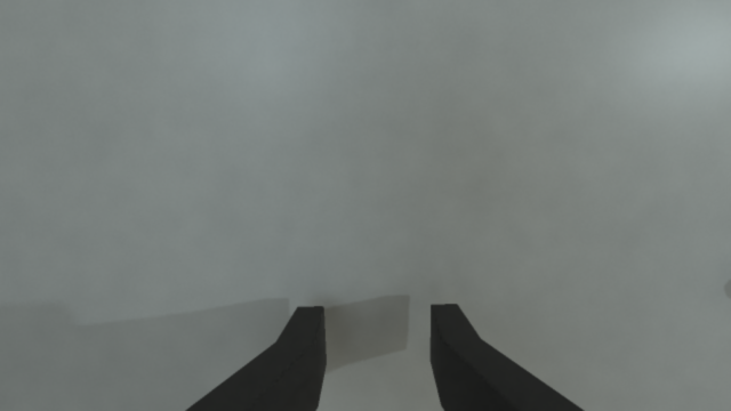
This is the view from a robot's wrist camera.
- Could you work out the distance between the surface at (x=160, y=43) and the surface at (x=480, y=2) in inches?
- Looks like 3.8 inches.
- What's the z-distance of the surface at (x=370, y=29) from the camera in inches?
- Looks like 5.2 inches.
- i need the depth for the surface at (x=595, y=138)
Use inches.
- It's roughly 5.6 inches from the lens.
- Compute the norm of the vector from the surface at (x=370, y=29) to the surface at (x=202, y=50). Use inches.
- Straight line: 2.0 inches.
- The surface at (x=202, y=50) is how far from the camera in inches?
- Approximately 5.3 inches.
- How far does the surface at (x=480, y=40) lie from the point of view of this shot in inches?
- Its depth is about 5.3 inches.
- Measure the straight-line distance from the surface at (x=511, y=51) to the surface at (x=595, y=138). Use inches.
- Roughly 1.6 inches.
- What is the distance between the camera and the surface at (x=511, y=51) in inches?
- About 5.3 inches.
